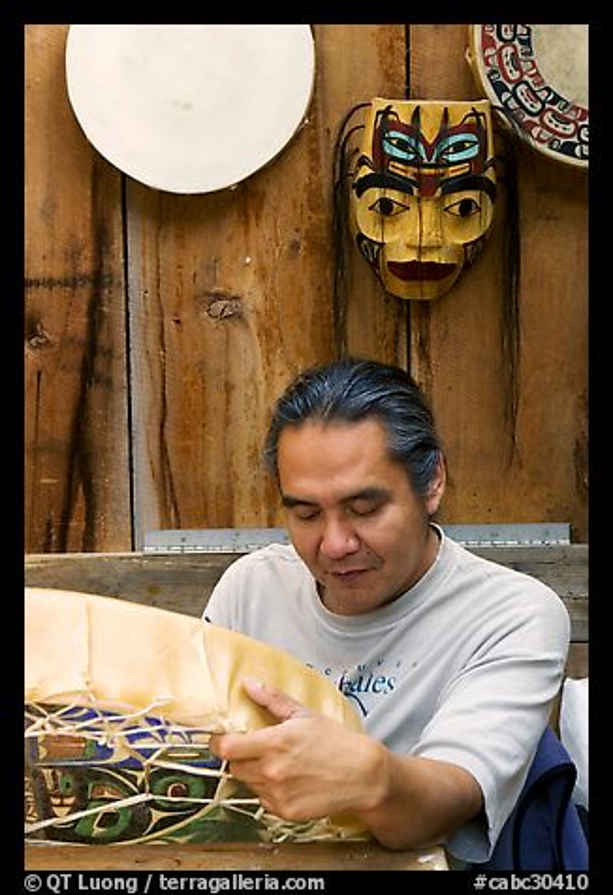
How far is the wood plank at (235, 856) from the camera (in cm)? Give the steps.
Endpoints: (23, 856), (443, 856)
Actual size ≈ 35.5 cm
Size in the image = 443 - 23 = 420 px
Focal length ≈ 1180 px
Depth = focal length · actual size / size in the image = 1180 · 35.5 / 420 = 99.7 cm
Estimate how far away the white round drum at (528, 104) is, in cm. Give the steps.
Endpoints: (562, 25), (562, 163)
Actual size ≈ 24.4 cm
Size in the image = 163 - 25 = 138 px
Depth = focal length · actual size / size in the image = 1180 · 24.4 / 138 = 208.6 cm
